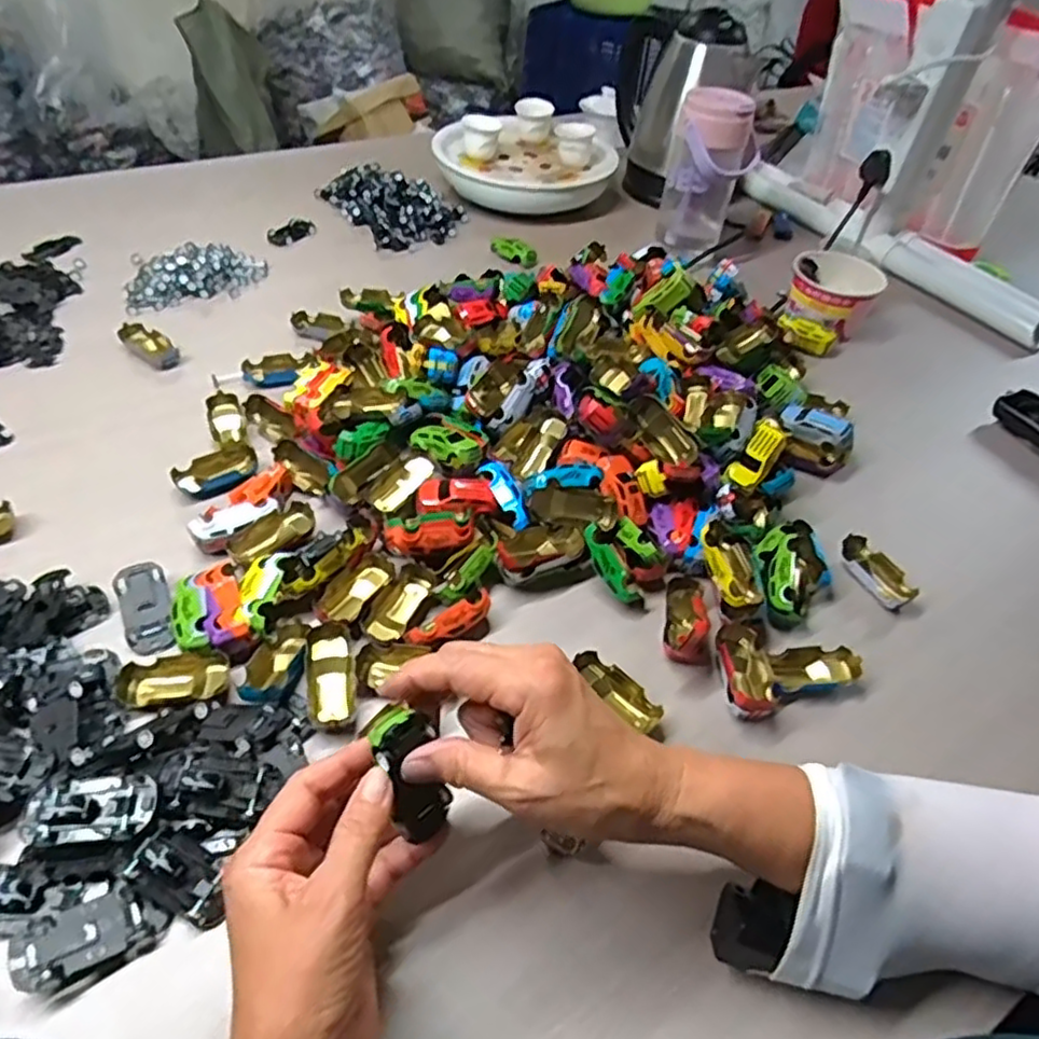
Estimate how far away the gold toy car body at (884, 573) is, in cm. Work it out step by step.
Edges: (844, 538), (908, 604)
Actual size ≈ 7.0 cm
Size in the image = √((908 − 844)² + (604 − 538)²) = 92 px
Focal length ≈ 720 px
Distance = focal length × actual size ÷ size in the image = 720 × 7.0 ÷ 92 = 54.8 cm
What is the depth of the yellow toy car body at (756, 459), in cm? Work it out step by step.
Edges: (778, 423), (735, 488)
Actual size ≈ 6.2 cm
Size in the image = √((778 − 735)² + (488 − 423)²) = 78 px
Distance = focal length × actual size ÷ size in the image = 720 × 6.2 ÷ 78 = 57.2 cm
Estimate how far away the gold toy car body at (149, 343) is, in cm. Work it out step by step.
Edges: (120, 327), (178, 365)
Actual size ≈ 6.6 cm
Size in the image = √((178 − 120)² + (365 − 327)²) = 69 px
Distance = focal length × actual size ÷ size in the image = 720 × 6.6 ÷ 69 = 68.9 cm
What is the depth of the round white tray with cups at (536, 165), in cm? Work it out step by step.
Edges: (434, 159), (620, 159)
Actual size ≈ 25.3 cm
Size in the image = 620 − 434 = 186 px
Distance = focal length × actual size ÷ size in the image = 720 × 25.3 ÷ 186 = 97.9 cm
